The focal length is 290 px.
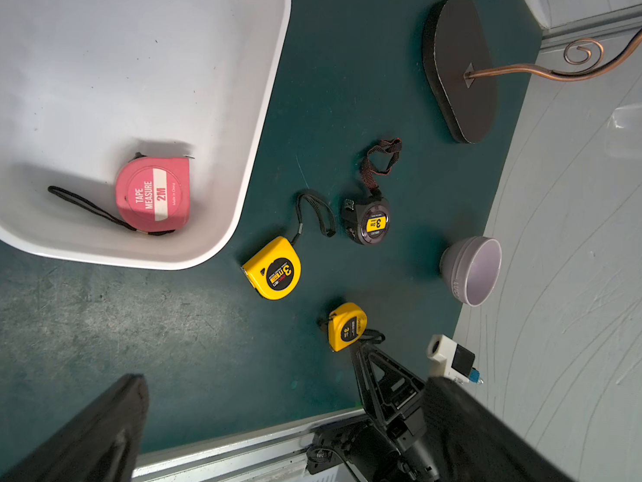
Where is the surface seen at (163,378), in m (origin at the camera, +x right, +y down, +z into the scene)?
(-0.162, 0.131, 0.285)

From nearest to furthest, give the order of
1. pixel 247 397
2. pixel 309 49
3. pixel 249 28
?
pixel 249 28 < pixel 309 49 < pixel 247 397

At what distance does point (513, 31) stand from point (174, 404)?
74.5cm

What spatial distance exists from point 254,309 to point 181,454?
16.9 cm

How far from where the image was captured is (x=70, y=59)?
18.4cm

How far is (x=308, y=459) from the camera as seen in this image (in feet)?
1.457

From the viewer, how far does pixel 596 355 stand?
553mm

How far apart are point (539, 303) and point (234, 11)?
2.211 ft

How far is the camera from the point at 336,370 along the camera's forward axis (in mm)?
451

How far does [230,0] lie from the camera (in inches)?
9.55

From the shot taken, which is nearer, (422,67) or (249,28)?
(249,28)

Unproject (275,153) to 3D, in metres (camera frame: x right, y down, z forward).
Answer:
(-0.050, -0.088, 0.307)

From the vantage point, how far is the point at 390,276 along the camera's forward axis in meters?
0.479

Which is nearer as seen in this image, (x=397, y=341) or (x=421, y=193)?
(x=421, y=193)

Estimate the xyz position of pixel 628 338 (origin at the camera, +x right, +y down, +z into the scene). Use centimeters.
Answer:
(47.9, 14.3, 53.1)

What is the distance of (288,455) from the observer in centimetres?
42.7

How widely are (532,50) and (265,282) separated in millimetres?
666

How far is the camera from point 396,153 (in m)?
0.397

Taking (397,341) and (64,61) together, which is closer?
(64,61)

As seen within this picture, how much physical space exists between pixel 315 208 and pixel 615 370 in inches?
22.07

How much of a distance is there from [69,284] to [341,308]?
30.3 cm

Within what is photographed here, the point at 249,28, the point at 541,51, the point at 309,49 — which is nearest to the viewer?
the point at 249,28

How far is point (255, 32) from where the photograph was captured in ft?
0.800
